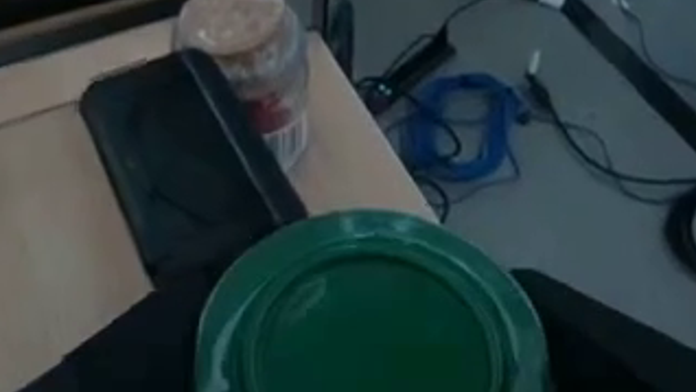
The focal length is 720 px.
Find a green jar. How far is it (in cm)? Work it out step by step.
Location: (368, 375)
Edges: (193, 387), (552, 387)
Apparent span = 552 - 193 = 359 px
True span ≈ 4.2 cm
Depth = focal length * true span / apparent span = 720 * 4.2 / 359 = 8.4 cm
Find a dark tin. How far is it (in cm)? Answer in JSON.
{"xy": [189, 178], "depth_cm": 13.9}
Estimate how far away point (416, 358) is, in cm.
8.4
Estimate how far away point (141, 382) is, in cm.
7.1
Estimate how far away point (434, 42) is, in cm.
154.4
